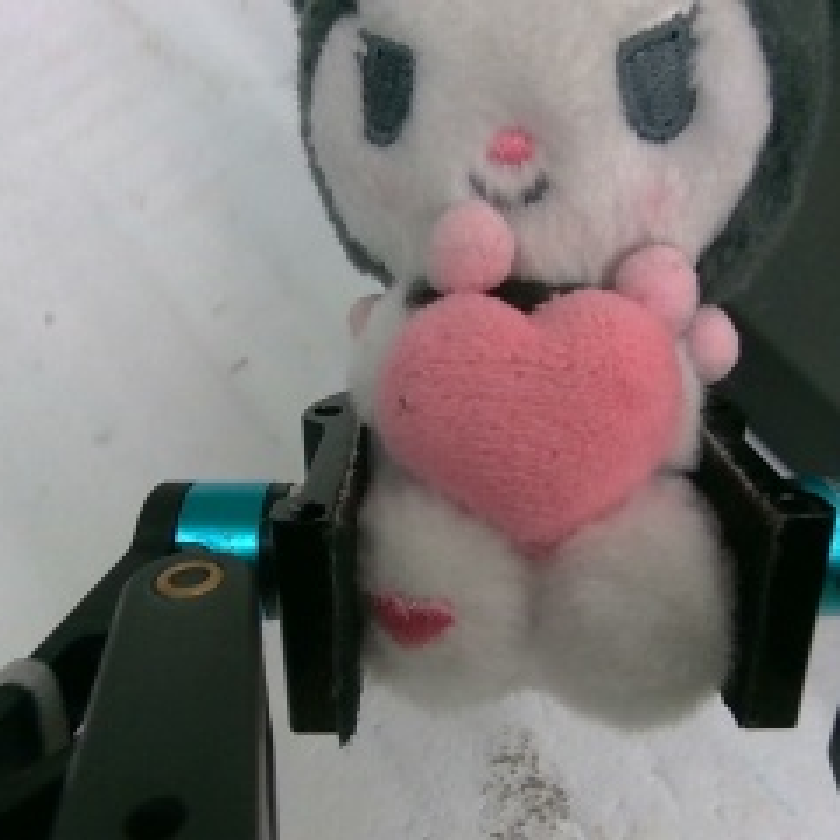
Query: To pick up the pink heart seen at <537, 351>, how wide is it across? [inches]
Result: Roughly 1.2 inches.
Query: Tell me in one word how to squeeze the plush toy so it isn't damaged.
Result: Gently
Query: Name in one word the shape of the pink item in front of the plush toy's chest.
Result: Heart
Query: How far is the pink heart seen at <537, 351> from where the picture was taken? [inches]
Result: About 2.9 inches.
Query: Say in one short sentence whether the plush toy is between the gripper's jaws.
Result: Yes, the plush toy is between the gripper's two black jaws.
